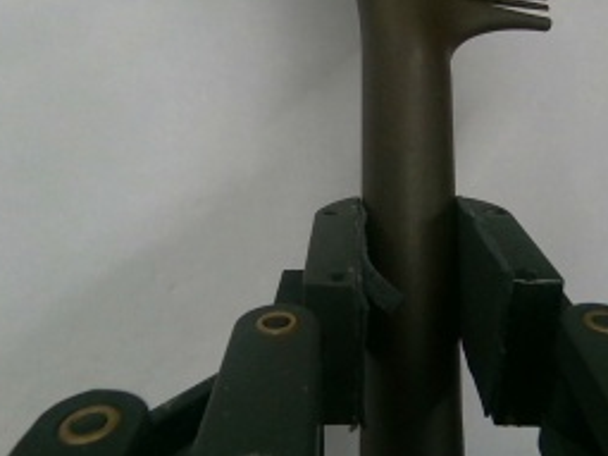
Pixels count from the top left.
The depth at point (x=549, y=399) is 0.071m.
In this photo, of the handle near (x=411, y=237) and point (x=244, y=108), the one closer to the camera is the handle near (x=411, y=237).
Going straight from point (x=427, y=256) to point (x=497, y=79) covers 0.108m.
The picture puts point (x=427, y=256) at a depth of 0.087m.
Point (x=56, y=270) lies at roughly 0.125m from the camera.
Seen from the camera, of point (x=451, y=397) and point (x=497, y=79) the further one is point (x=497, y=79).
